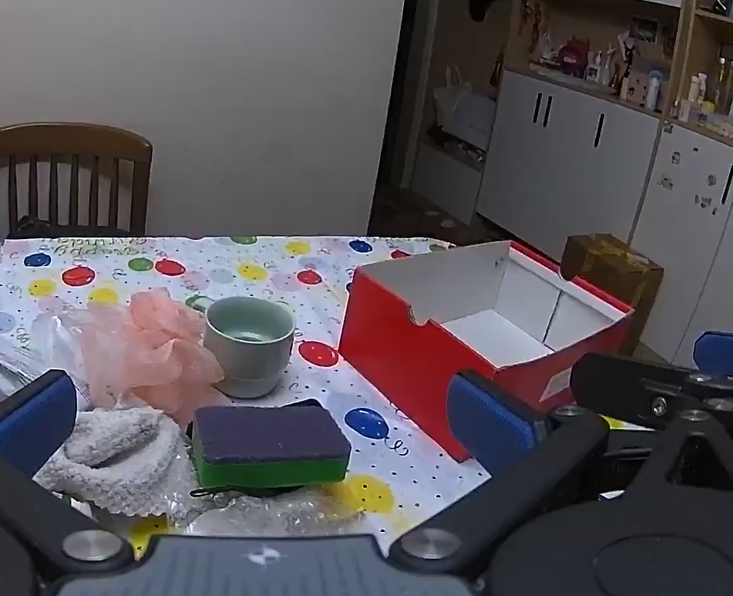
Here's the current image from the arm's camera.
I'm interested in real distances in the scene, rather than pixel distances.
Between point (388,376) and point (651,94), the distance is 2.16 metres.
The nearer to the camera, of point (202,210) and point (564,234), is point (202,210).
From the lens, point (388,376) is about 0.60 metres away.
Point (449,308) lies at roughly 0.75 metres from the camera.
Between point (204,378) and point (625,7), the one that comes first in depth is point (204,378).
